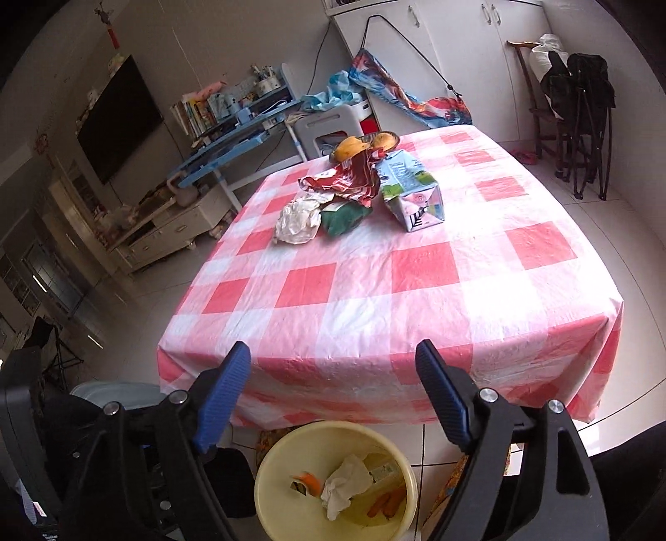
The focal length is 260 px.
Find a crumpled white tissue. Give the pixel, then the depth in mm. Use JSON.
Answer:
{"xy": [346, 487], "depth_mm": 370}

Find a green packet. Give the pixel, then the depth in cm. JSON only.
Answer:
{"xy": [344, 219], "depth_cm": 27.5}

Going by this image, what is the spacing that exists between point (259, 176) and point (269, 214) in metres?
1.184

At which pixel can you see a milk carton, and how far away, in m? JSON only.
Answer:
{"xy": [412, 192], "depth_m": 0.224}

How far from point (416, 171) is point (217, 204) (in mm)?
1637

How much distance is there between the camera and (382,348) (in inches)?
6.76

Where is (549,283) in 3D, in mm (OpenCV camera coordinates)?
(163, 3, 142)

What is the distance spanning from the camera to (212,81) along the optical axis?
115.8cm

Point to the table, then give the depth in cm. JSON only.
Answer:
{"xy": [416, 266], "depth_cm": 21.4}

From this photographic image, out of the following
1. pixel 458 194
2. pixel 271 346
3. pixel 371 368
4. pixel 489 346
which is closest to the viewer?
pixel 489 346

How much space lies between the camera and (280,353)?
0.201m

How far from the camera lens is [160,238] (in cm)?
169.9

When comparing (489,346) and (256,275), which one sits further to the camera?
(256,275)

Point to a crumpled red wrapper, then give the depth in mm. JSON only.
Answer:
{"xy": [346, 179], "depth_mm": 322}

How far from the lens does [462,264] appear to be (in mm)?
195

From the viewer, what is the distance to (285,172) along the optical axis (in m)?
0.570

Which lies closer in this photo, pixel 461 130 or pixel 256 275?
pixel 256 275

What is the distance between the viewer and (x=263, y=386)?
26.5 cm

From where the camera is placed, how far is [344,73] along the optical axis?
0.919 meters

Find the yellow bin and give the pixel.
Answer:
[267, 504]

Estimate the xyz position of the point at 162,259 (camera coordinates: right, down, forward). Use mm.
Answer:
(-1574, -178, 1983)

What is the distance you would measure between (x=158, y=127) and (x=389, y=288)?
218.5 cm

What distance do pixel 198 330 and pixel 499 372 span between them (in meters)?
0.304
